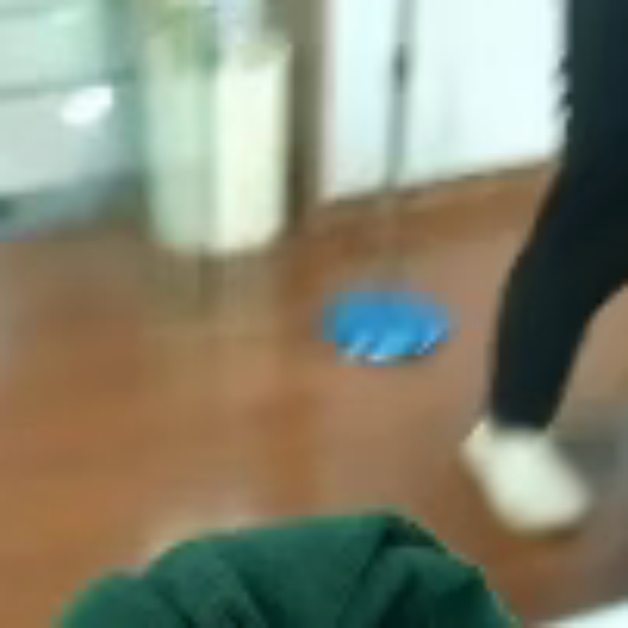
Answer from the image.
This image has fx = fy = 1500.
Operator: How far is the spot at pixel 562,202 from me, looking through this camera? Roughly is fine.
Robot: about 1.6 m
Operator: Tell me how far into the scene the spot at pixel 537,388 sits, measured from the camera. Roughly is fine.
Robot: about 1.8 m
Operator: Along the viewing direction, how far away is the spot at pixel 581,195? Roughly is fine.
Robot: about 1.6 m
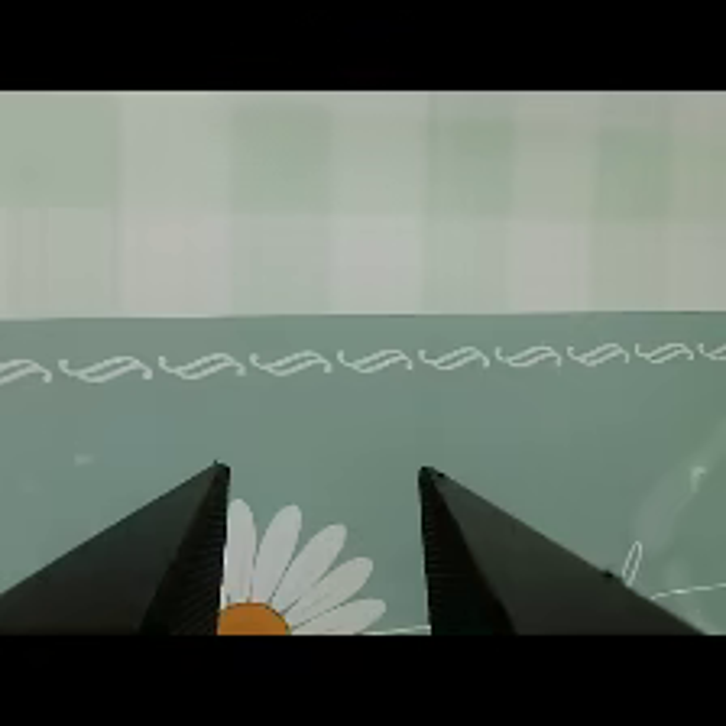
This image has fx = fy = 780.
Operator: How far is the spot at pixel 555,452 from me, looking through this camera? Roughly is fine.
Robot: about 0.3 m
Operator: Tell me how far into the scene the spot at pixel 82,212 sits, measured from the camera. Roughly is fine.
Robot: about 0.3 m
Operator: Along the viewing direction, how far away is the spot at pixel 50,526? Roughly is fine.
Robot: about 0.3 m
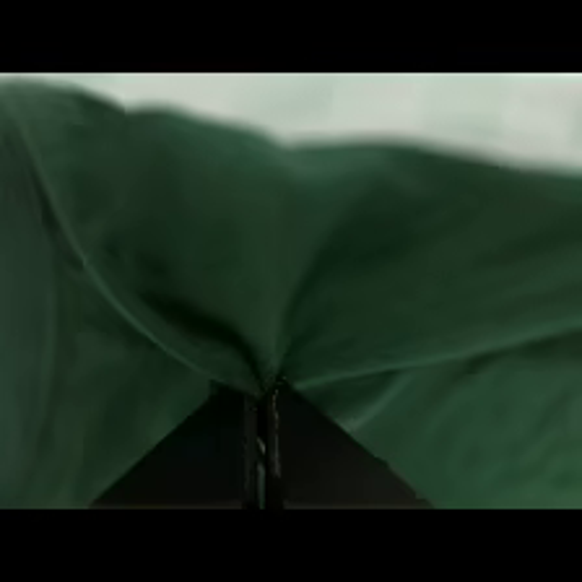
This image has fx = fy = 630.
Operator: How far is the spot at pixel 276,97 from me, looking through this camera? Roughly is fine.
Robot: about 0.2 m
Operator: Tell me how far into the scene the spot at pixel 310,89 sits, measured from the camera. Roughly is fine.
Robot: about 0.2 m
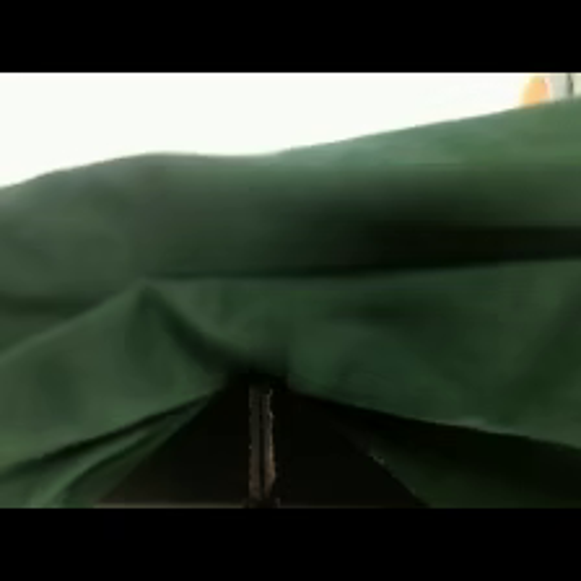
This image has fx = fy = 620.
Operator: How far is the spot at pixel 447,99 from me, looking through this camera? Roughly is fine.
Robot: about 0.3 m
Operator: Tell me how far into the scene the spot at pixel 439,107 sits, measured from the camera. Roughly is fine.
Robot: about 0.3 m
